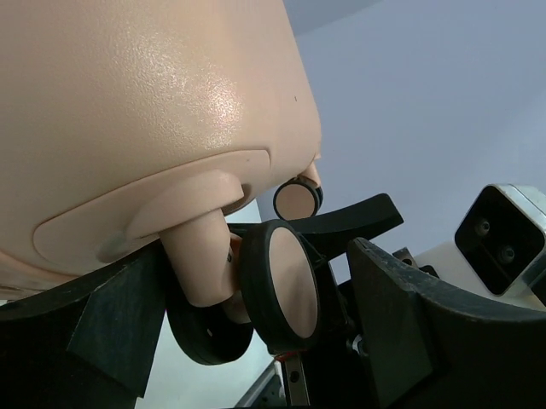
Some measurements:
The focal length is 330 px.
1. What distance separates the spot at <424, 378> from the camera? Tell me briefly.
Roughly 7.9 cm.
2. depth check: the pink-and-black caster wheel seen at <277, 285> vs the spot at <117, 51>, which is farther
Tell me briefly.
Probably the pink-and-black caster wheel seen at <277, 285>.
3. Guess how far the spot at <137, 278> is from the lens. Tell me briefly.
The spot at <137, 278> sits about 11.1 cm away.
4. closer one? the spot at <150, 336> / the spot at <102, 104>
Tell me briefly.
The spot at <102, 104> is nearer the lens.
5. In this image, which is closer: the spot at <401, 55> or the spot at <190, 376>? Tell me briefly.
Looks like the spot at <190, 376>.
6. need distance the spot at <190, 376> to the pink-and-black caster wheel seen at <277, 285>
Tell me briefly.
About 36.7 cm, straight-line.
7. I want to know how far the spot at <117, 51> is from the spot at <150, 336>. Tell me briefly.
It comes to 9.5 cm.
